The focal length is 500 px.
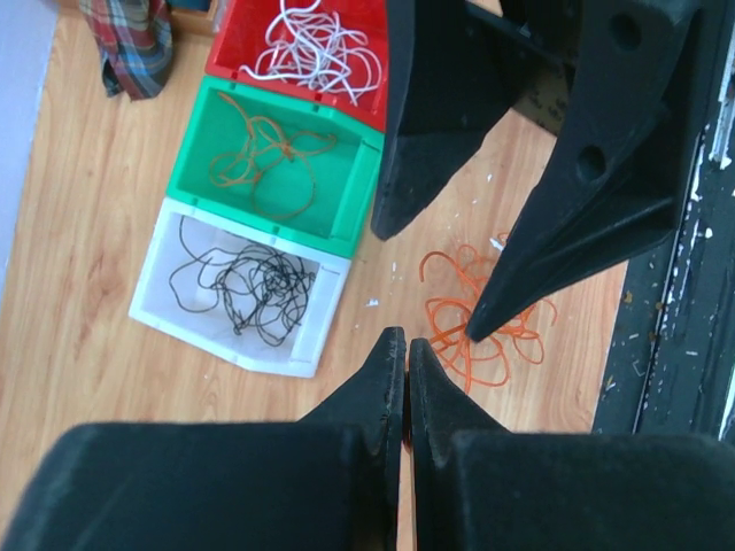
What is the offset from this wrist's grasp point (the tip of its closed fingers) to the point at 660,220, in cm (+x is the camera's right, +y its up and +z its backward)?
(8.4, 3.8, -0.6)

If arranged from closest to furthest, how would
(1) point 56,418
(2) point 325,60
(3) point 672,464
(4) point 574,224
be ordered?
(3) point 672,464, (4) point 574,224, (2) point 325,60, (1) point 56,418

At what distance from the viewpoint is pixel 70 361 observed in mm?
617

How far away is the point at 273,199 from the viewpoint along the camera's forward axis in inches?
21.09

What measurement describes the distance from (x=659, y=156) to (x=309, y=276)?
40.7 cm

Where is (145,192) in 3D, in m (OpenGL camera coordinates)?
(-0.254, 0.096, -0.593)

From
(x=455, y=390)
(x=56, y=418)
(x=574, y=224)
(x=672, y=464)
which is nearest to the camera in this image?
(x=672, y=464)

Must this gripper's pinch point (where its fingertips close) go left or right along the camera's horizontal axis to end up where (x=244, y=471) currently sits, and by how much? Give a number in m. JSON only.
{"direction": "left", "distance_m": 0.020}

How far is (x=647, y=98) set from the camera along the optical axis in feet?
0.322

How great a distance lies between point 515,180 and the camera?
0.459 m

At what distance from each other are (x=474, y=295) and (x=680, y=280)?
0.593ft

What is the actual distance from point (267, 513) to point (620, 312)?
0.460 meters

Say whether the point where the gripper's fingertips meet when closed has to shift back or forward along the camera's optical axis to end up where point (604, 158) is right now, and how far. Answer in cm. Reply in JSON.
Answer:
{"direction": "back", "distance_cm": 3.0}

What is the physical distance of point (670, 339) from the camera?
1.348ft

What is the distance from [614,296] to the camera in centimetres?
42.5

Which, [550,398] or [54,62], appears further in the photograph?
[54,62]

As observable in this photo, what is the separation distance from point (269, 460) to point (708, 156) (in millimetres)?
495

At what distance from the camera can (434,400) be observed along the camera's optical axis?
9.1cm

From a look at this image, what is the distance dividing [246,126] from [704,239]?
449 millimetres

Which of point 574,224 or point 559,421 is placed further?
point 559,421

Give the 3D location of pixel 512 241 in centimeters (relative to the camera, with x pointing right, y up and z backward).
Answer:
(4.4, 1.0, -14.8)

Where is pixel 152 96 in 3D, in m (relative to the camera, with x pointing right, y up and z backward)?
(-0.247, 0.206, -0.594)

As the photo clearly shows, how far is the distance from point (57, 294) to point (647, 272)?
0.655m

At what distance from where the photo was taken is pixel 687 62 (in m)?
0.100

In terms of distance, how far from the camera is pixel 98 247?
0.611m

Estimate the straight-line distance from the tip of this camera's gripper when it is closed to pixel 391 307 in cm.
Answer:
34.5

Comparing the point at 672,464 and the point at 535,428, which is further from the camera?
the point at 535,428
